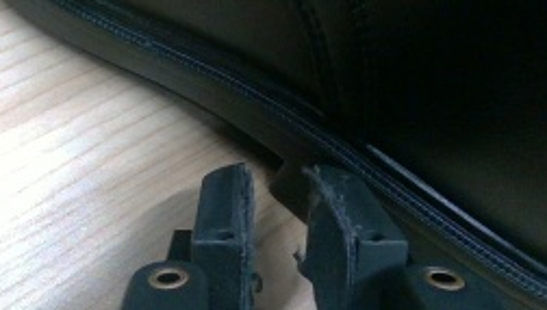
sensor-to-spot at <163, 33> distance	12 cm
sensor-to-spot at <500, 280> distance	11 cm
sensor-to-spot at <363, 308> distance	8 cm
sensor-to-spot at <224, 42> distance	12 cm
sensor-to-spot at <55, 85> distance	12 cm
